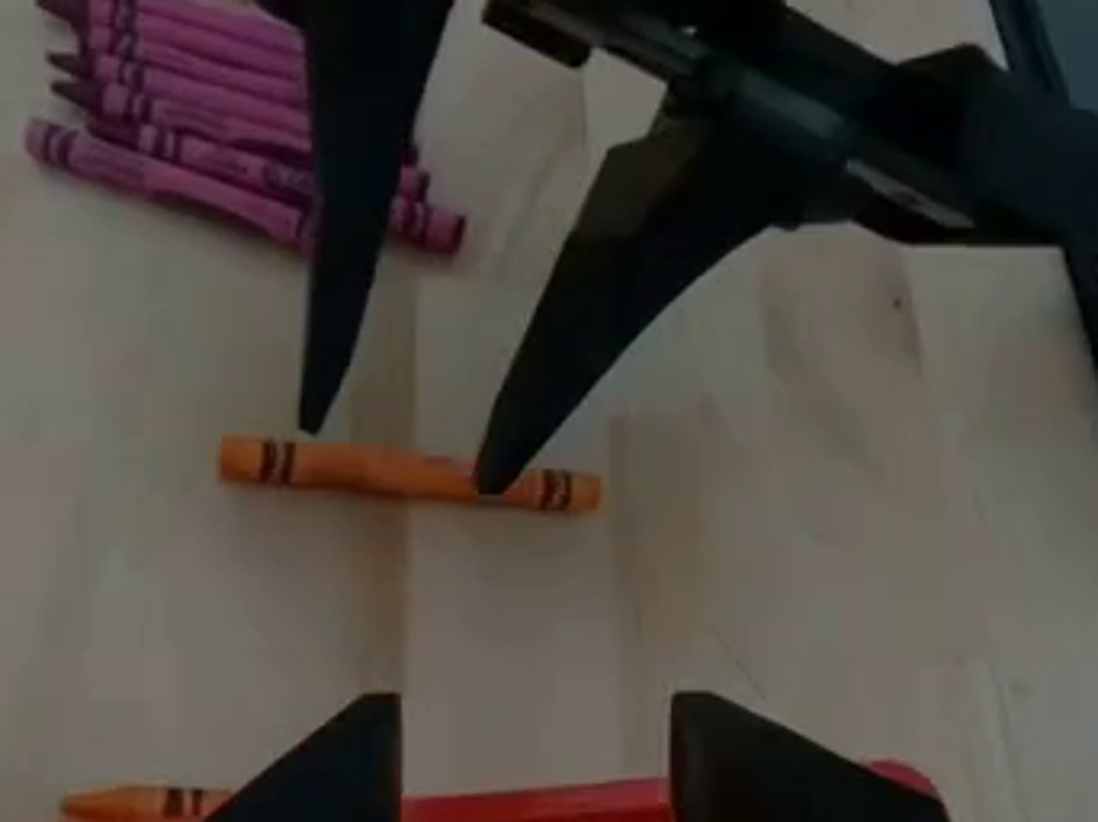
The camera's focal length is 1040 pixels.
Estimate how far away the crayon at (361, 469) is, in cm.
23.2
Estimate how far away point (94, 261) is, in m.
0.236
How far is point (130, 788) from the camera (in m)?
0.192
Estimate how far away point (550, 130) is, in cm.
28.5
